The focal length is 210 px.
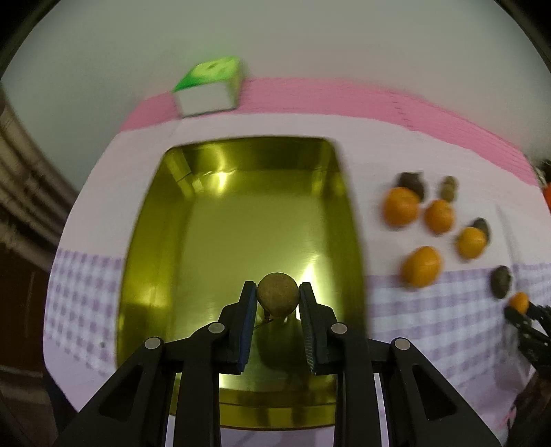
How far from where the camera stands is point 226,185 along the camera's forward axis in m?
0.218

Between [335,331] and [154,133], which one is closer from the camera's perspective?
[335,331]

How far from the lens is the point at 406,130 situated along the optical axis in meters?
0.272

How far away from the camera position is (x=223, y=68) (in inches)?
10.19

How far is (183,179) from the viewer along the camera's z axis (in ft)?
0.722

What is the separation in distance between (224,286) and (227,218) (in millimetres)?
65

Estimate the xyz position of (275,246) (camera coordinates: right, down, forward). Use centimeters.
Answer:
(-0.1, 1.0, 18.8)

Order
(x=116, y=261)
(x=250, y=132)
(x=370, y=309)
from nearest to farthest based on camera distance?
(x=370, y=309) → (x=116, y=261) → (x=250, y=132)

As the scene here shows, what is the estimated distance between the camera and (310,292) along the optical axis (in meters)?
0.106

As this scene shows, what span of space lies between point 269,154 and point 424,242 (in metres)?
0.186

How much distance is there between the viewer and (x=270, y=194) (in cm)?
21.2

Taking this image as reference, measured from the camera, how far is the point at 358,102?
0.993 feet

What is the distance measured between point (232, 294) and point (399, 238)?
0.549 ft

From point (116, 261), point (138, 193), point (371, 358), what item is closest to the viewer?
point (371, 358)

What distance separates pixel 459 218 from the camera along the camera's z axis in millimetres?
200

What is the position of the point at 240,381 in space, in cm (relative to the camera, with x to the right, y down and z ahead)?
(-2.8, 11.6, 13.8)

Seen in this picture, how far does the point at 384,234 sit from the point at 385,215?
0.75 inches

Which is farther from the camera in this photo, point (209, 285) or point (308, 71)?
point (308, 71)

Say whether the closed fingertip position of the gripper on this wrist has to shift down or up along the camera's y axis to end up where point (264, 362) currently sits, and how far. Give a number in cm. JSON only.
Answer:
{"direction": "down", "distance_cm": 6.5}

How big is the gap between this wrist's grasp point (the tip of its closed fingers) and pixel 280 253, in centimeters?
5.7

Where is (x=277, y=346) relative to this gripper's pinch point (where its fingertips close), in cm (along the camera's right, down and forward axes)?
(0.1, 5.3, 2.0)

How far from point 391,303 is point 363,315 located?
0.224 feet

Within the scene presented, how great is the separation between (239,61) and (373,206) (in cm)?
36.5

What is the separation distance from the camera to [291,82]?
13.13 inches

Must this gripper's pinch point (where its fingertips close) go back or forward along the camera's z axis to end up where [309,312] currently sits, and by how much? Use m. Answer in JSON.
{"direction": "back", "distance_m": 0.039}

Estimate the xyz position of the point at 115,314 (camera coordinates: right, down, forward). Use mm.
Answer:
(-162, 81, 159)

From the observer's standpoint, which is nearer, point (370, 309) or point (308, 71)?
point (370, 309)
